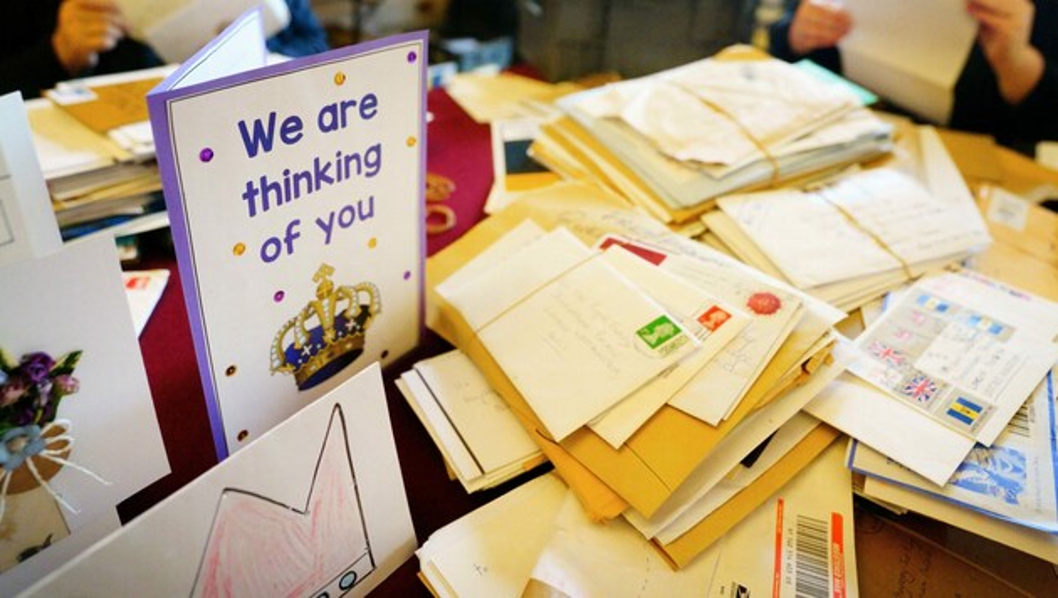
<question>how far away is the brown envelope seen at (748, 498) from the camera in this shot
I need it in cm. Tell me briefly.</question>
<answer>Maybe 50.7 cm.</answer>
<question>When you look at this picture and think about how far things are from the camera, which would you say is nearer, the spot at (1057, 323) or the manila envelope seen at (585, 447)? Answer in a sentence.</question>
<answer>It's the manila envelope seen at (585, 447).</answer>
<question>What is the depth value of the pile of envelope seen at (640, 358) (cm)? Answer in a sentence.</question>
<answer>The depth is 52.7 cm.</answer>
<question>Am I right that the white envelope seen at (741, 445) is closer to the camera than the spot at (125, 88), or not? Yes or no?</question>
<answer>yes</answer>
<question>From the brown envelope seen at (748, 498), how far is the purple border card seen at (293, 217) (cm)? Answer in a sentence.</question>
<answer>The distance is about 30.2 cm.</answer>
